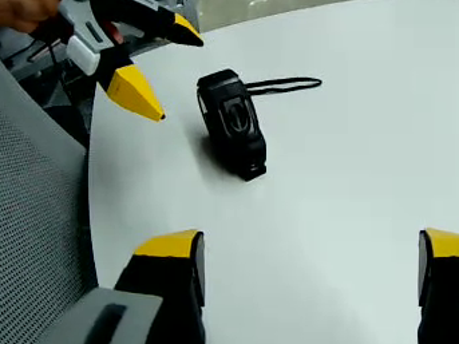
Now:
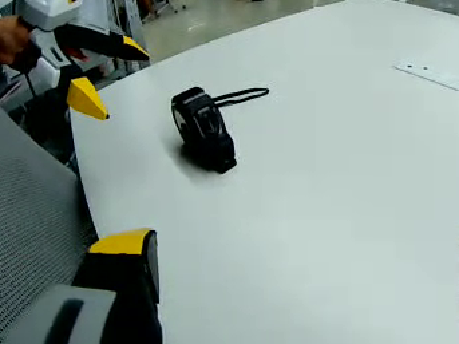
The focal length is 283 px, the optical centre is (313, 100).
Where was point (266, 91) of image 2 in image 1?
[318, 82]
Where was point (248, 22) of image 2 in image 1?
[309, 2]
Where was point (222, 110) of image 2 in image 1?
[259, 101]
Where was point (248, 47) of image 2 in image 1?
[304, 29]
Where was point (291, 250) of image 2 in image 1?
[308, 298]
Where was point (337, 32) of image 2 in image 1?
[405, 26]
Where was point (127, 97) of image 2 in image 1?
[161, 68]
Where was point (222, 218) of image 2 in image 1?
[234, 239]
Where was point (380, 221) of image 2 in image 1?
hidden
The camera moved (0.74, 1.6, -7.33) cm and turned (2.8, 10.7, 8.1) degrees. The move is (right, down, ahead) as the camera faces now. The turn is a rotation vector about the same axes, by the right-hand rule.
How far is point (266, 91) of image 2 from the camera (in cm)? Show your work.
Same point in image 1: (318, 82)
Lens distortion: small
Corrected for the turn = (318, 82) rotated by (-2.8, -10.7, -8.1) degrees = (263, 99)
Parallax in y = 99 - 91 = 8 px, too small to triangulate
Depth by eye ≈ 47.8 cm
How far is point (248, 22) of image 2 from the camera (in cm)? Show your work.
Same point in image 1: (309, 2)
Lens distortion: small
Corrected for the turn = (309, 2) rotated by (-2.8, -10.7, -8.1) degrees = (243, 20)
Parallax in x = 243 - 248 = -5 px, too small to triangulate
Depth by eye ≈ 338.1 cm
